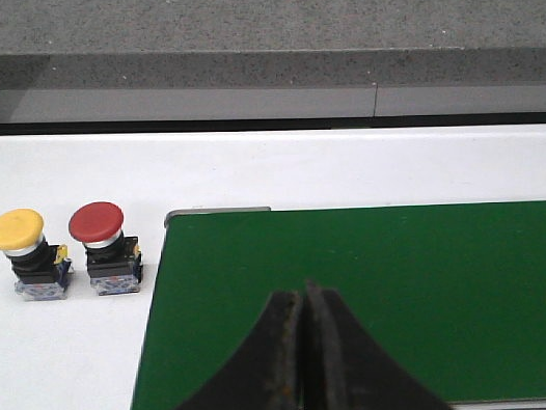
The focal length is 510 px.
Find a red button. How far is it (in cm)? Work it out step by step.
Position in the image: (97, 221)
Edges: (69, 225), (122, 218)
Span in the image = √((122 − 69)² + (225 − 218)²) = 53 px
Real span ≈ 3.7 cm
Depth = focal length × real span ÷ span in the image = 510 × 3.7 ÷ 53 = 35.6 cm
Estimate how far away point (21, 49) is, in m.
0.500
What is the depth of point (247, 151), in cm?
53.9
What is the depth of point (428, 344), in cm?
30.6
